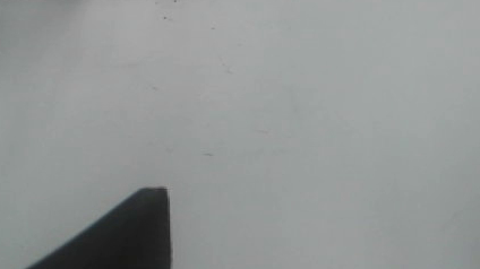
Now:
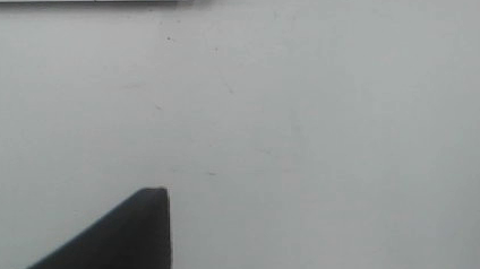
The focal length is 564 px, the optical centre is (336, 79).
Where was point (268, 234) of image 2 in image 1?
[266, 216]
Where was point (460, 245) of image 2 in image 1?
[460, 228]
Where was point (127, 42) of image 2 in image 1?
[122, 21]
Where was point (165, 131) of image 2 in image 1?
[161, 112]
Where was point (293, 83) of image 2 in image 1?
[292, 63]
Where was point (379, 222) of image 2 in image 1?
[378, 204]
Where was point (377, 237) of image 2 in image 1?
[376, 220]
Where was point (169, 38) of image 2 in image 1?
[165, 18]
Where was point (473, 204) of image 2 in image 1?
[474, 186]
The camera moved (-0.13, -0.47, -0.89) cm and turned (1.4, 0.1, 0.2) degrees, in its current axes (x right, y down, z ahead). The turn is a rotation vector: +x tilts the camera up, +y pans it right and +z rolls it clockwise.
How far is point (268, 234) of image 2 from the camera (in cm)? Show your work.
Match in image 1: (266, 216)
Lens distortion: small
With the camera's turn undone = (266, 216) rotated by (-1.4, -0.1, -0.2) degrees = (265, 231)
Disparity in x = 265 − 268 = -3 px, too small to triangulate
Depth ≈ 38.9 cm
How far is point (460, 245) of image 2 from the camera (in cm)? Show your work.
Match in image 1: (460, 228)
Lens distortion: small
With the camera's turn undone = (460, 228) rotated by (-1.4, -0.1, -0.2) degrees = (460, 242)
Disparity in y = 242 − 245 = -3 px, too small to triangulate
Depth ≈ 38.3 cm
